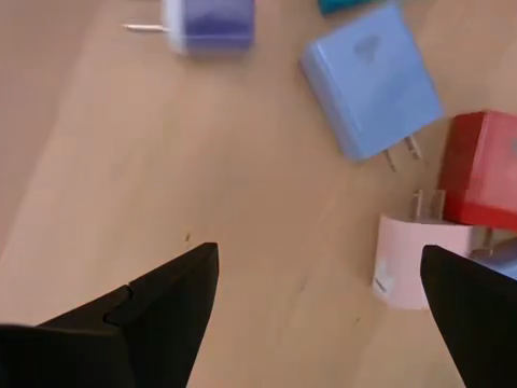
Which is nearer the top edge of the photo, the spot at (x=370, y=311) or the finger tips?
The finger tips.
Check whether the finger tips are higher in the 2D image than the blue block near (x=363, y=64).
No.
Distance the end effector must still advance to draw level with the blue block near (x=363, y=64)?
Approximately 0.056 metres.
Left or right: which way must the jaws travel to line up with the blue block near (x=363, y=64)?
Right.
